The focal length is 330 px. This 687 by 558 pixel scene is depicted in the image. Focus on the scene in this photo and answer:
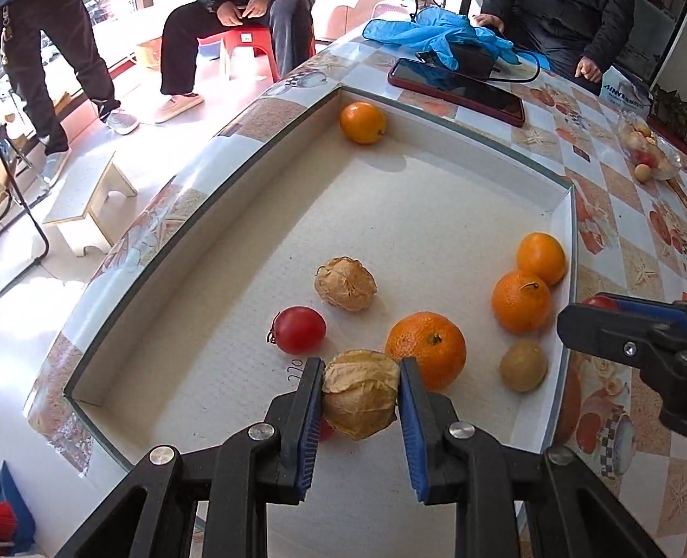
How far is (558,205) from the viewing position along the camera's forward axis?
0.22 metres

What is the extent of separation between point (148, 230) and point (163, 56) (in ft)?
4.17

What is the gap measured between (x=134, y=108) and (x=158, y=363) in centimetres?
162.8

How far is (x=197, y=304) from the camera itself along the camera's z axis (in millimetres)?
172

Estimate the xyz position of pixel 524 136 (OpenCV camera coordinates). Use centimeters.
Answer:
(19.1, -15.4, 29.6)

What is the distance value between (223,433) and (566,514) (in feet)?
0.47

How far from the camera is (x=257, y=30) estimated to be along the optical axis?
1.06 meters

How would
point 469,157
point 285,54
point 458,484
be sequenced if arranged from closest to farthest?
point 458,484
point 469,157
point 285,54

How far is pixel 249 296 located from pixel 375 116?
163 millimetres

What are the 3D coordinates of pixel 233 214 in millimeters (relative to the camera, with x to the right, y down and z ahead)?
(-69, -40, 198)

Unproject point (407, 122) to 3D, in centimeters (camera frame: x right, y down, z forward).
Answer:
(5.0, -12.6, 24.3)

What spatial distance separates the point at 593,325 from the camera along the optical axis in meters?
0.10

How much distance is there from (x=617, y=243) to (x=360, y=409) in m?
0.29

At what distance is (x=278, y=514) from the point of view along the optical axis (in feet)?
0.40

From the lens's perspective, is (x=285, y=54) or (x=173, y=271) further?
(x=285, y=54)

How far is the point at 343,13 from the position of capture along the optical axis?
52.26 inches

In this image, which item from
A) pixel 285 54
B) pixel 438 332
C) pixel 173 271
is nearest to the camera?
pixel 438 332

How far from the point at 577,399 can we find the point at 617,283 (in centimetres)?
11.8

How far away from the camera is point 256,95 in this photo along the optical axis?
4.114 feet

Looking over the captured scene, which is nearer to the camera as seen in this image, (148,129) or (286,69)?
(286,69)

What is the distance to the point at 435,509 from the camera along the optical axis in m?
0.13

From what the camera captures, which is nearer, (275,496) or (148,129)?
(275,496)

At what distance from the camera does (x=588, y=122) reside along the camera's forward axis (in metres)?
0.35
